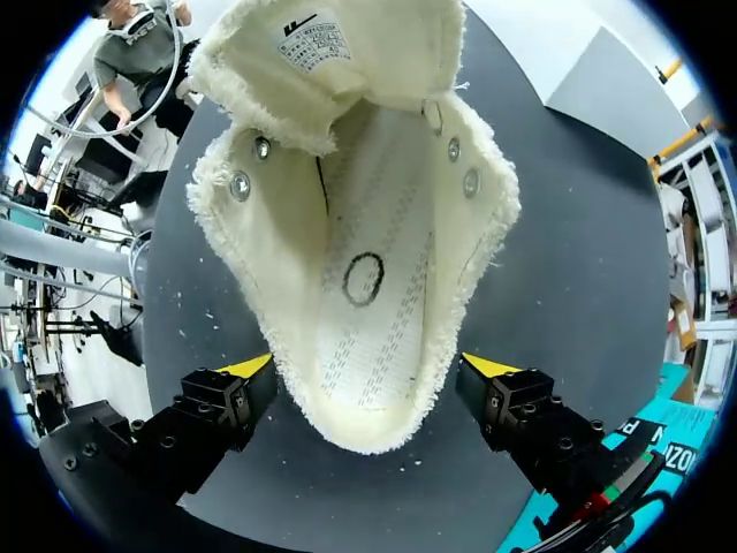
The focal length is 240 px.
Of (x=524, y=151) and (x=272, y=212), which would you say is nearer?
(x=272, y=212)

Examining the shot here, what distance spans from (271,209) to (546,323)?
0.636 feet

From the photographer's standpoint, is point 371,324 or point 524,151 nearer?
point 371,324

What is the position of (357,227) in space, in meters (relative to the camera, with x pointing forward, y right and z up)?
(0.148, -0.008, 0.029)

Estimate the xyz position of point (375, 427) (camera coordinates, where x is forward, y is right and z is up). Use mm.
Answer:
(114, 3, -84)

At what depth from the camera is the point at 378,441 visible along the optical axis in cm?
10.2

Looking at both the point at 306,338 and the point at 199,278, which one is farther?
the point at 199,278

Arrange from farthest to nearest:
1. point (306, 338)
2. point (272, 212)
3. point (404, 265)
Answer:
point (404, 265) > point (306, 338) > point (272, 212)

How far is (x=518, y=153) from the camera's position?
162 millimetres

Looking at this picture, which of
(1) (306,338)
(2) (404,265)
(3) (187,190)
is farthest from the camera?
(3) (187,190)

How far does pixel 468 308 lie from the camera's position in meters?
0.151

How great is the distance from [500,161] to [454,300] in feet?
0.151

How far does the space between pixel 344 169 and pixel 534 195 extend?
15.2 centimetres

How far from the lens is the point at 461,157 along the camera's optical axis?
7.2 centimetres

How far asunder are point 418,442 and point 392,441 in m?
0.061

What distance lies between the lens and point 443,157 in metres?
0.086

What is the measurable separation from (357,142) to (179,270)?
0.176 meters

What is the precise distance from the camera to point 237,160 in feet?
0.214

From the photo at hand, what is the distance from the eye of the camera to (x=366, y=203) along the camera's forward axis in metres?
0.151

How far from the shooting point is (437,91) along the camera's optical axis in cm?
7.4

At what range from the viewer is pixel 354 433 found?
0.360 ft

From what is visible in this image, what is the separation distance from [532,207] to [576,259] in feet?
0.202

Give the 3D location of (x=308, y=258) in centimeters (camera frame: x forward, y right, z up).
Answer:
(12.6, -3.3, 0.8)
